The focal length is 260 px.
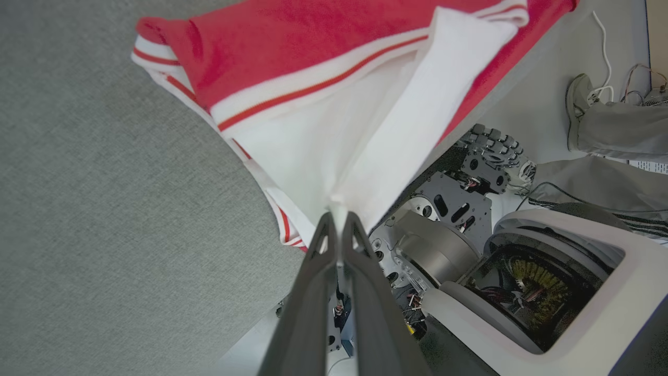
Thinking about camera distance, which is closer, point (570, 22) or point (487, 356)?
point (487, 356)

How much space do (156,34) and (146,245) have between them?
12.8 centimetres

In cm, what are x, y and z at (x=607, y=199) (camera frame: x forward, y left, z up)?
(62.6, -70.6, -4.4)

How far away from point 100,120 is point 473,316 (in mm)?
325

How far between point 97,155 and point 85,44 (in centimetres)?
6.1

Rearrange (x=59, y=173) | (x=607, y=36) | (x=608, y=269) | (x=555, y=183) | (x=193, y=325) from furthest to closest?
(x=607, y=36) → (x=555, y=183) → (x=608, y=269) → (x=193, y=325) → (x=59, y=173)

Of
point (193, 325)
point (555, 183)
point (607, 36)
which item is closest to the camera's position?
point (193, 325)

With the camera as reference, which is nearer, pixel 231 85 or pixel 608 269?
pixel 231 85

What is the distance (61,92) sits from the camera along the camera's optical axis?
0.134m

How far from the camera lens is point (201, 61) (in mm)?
138

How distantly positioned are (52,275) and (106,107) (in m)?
0.113

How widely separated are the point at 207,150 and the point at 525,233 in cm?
32.8

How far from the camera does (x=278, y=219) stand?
0.187 m

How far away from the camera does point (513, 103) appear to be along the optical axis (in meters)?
0.736

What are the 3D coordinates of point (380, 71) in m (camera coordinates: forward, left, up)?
(0.166, -0.031, 0.072)

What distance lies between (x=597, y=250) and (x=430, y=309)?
0.547ft

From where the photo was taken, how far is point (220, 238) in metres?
0.179

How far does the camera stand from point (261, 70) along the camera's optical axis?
148 millimetres

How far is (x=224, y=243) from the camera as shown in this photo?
0.181 m

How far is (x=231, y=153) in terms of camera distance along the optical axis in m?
0.166

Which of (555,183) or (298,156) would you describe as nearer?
(298,156)

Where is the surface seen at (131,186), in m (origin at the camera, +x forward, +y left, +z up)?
(0.154, 0.121, -0.002)

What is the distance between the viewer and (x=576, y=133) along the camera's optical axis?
2.792 ft
